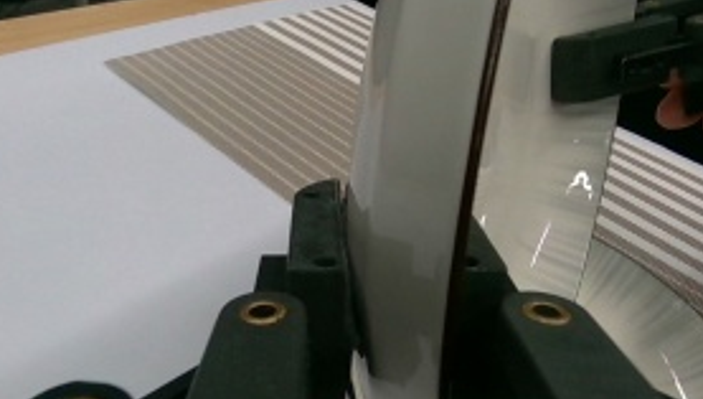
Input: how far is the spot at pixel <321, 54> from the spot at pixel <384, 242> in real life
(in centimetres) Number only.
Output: 43
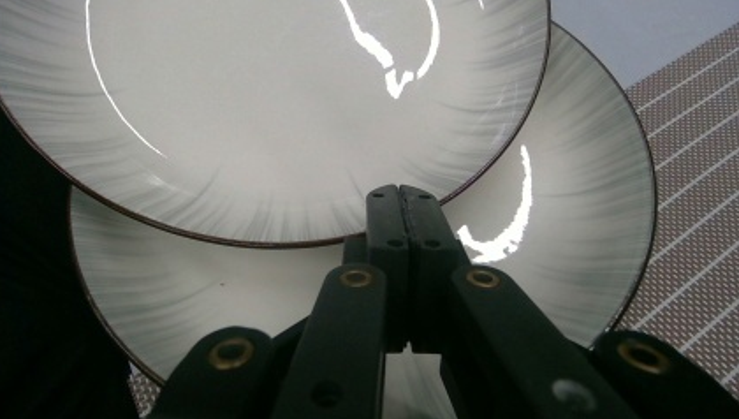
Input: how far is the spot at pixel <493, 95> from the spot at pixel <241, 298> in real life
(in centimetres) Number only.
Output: 12
